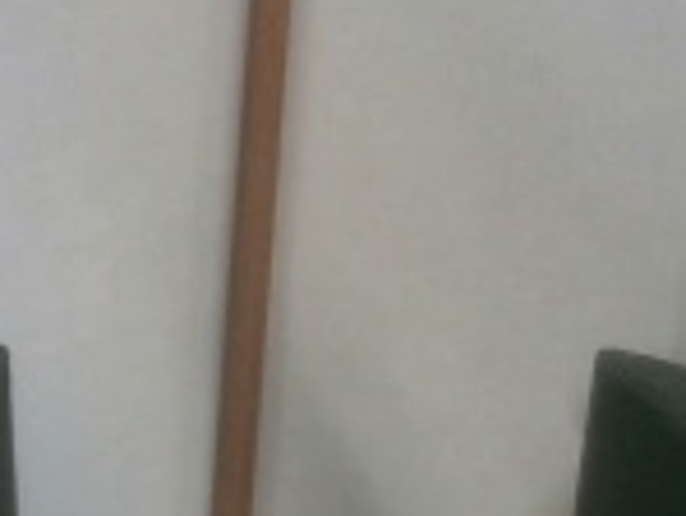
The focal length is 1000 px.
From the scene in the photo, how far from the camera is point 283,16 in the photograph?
0.183 m

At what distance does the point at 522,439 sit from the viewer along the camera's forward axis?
165 millimetres

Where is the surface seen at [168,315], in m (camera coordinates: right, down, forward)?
(-0.030, 0.010, 0.166)

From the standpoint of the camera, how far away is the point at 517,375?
0.168 meters

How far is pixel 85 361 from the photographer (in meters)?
0.163

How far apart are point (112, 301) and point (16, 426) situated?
0.026 meters

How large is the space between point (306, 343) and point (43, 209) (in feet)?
0.168

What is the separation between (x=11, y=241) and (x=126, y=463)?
44mm

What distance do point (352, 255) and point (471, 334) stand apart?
0.93 inches

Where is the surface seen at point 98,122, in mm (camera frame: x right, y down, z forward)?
(-43, -24, 176)

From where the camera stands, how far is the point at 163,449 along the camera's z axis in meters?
0.159

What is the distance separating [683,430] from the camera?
87mm

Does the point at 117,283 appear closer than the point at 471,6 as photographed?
Yes

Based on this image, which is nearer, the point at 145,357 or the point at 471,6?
the point at 145,357

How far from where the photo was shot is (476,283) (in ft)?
0.565

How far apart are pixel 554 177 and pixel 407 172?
0.025m

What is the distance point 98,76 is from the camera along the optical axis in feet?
0.587

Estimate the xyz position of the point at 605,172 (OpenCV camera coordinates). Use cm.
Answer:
(4.4, -1.4, 18.0)

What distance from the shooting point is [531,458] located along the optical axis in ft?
0.538

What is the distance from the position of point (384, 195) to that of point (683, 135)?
5.2 cm
